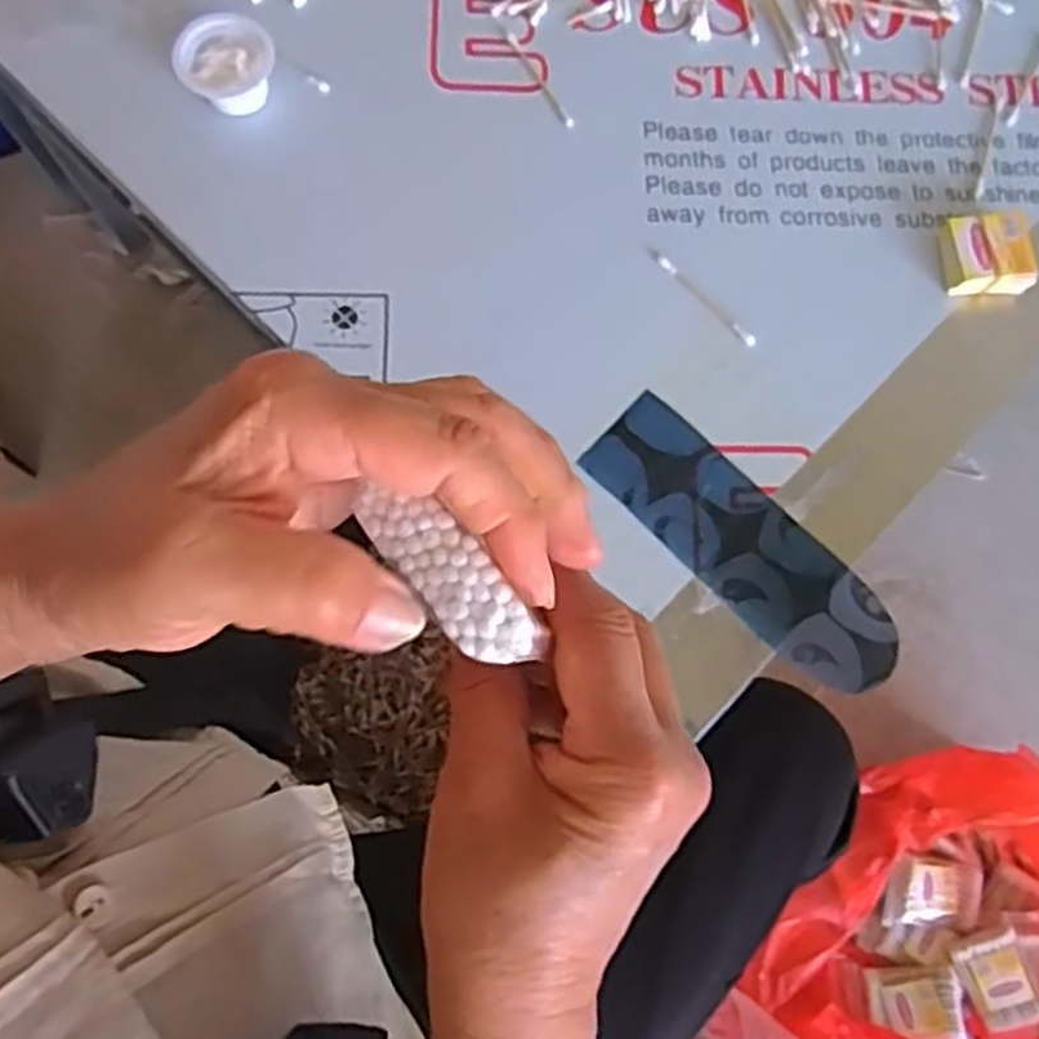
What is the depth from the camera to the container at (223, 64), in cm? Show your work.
Edge pixels: (171, 62), (275, 62)
Real size across the view ≈ 6.0 cm
Apparent size = 275 − 171 = 104 px
Focal length ≈ 940 px
Distance = focal length × real size ÷ apparent size = 940 × 6.0 ÷ 104 = 54.2 cm
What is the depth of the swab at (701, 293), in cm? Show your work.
Edge pixels: (648, 249), (755, 346)
Real size across the view ≈ 8.2 cm
Apparent size = √((755 − 648)² + (346 − 249)²) = 144 px
Distance = focal length × real size ÷ apparent size = 940 × 8.2 ÷ 144 = 53.5 cm
